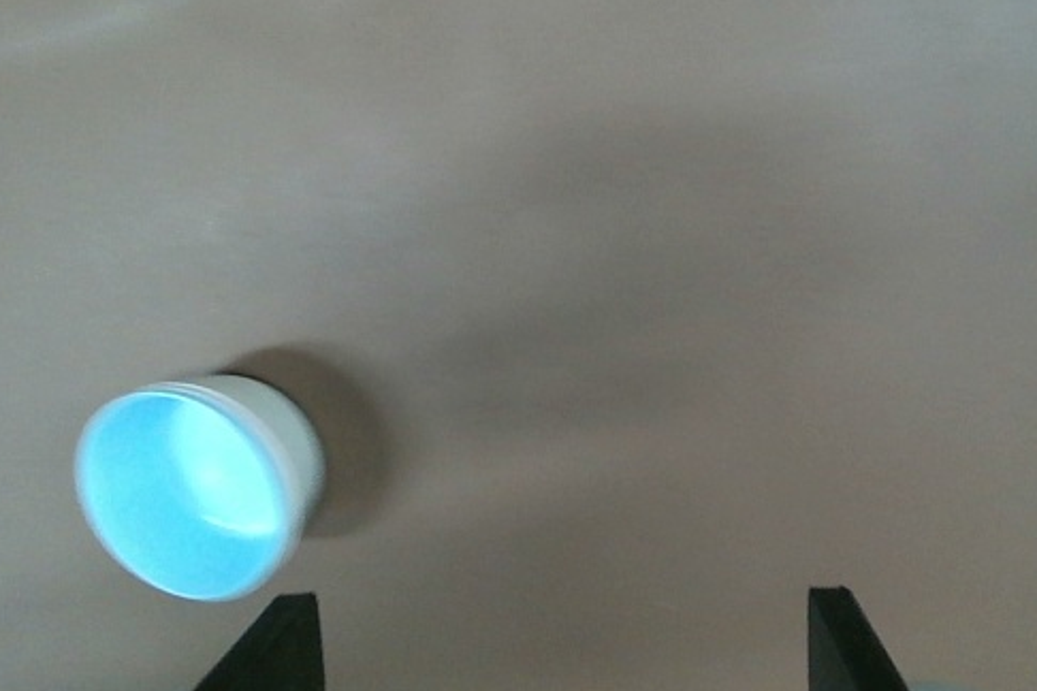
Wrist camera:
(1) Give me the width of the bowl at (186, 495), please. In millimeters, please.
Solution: I'd say 124 millimeters.
